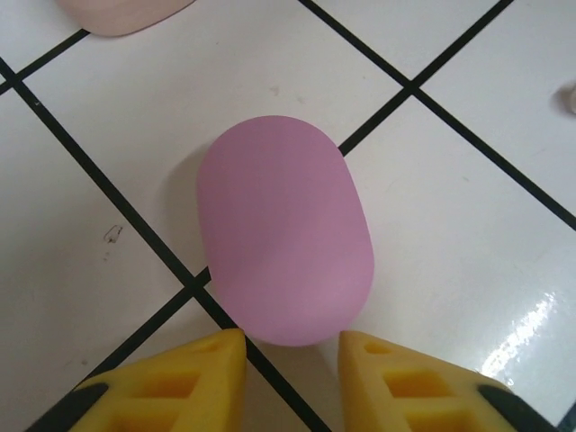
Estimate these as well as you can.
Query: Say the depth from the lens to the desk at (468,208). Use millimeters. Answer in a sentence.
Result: From the lens, the desk at (468,208) is about 113 millimeters away.
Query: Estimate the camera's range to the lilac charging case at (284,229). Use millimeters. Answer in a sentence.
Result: The range from the camera to the lilac charging case at (284,229) is 87 millimeters.
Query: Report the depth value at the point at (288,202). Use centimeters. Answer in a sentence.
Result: The distance between the lens and the point at (288,202) is 8.8 centimeters.
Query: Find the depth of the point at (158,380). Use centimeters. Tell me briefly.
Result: The depth of the point at (158,380) is 7.0 centimeters.
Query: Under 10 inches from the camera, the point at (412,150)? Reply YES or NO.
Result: YES
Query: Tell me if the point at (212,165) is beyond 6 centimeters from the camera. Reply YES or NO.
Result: YES
